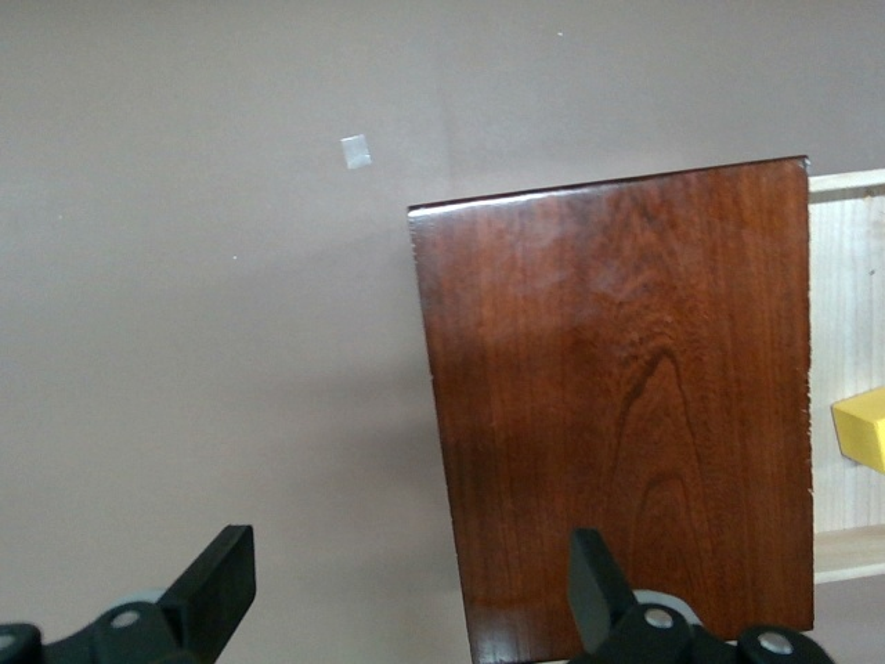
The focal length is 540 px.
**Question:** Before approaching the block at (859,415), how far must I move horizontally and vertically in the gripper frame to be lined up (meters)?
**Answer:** right 0.348 meters, down 0.025 meters

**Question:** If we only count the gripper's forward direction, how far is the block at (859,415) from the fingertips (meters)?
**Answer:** 0.271 meters

